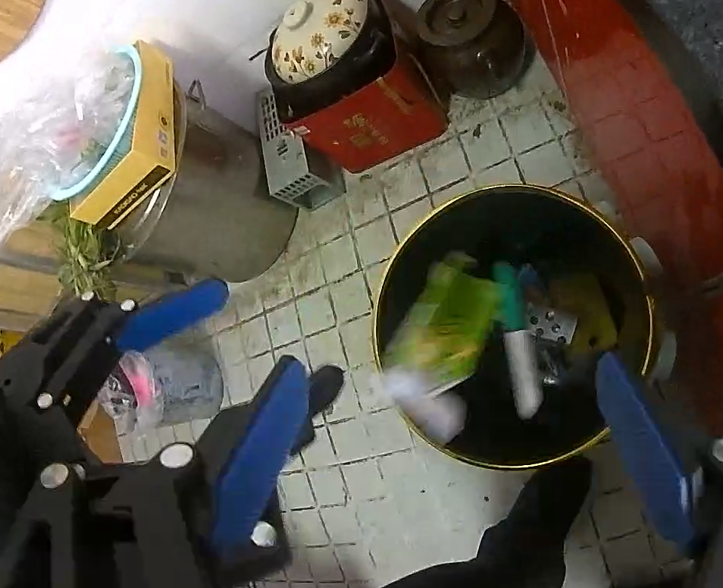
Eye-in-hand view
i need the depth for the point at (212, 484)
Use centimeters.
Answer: 8.2 centimeters.
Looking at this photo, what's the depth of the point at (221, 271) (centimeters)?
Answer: 110.3 centimeters.
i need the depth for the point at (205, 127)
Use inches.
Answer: 34.6 inches.
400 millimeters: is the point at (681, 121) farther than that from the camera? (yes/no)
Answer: No.
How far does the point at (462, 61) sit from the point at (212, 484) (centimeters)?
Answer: 87.7 centimeters.
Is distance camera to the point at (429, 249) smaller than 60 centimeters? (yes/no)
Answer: Yes.
